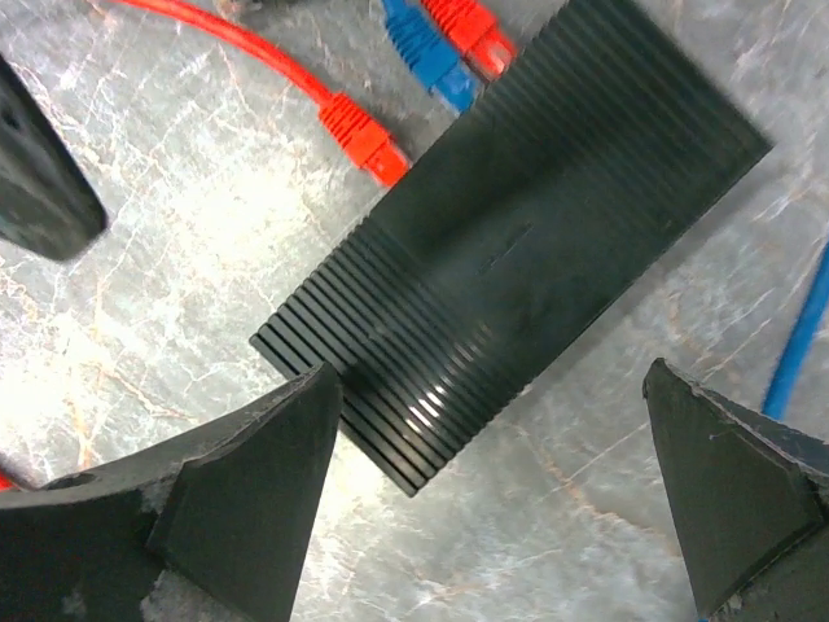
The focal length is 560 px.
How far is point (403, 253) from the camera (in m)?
0.154
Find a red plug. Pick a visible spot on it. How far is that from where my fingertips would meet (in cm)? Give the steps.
Where the fingertips would meet: pixel (492, 376), depth: about 15.0 cm
Red plug: pixel (362, 136), depth: about 16.1 cm
Ahead = object depth - fingertip depth = 16.1 - 15.0 = 1.1 cm
Right of the fingertips: about -3.8 cm
Down from the fingertips: about -6.8 cm
Distance = sqrt(ahead^2 + right^2 + down^2) = sqrt(1.1^2 + (-3.8)^2 + (-6.8)^2) = 7.9 cm
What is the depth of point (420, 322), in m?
0.155
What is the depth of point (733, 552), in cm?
9.8
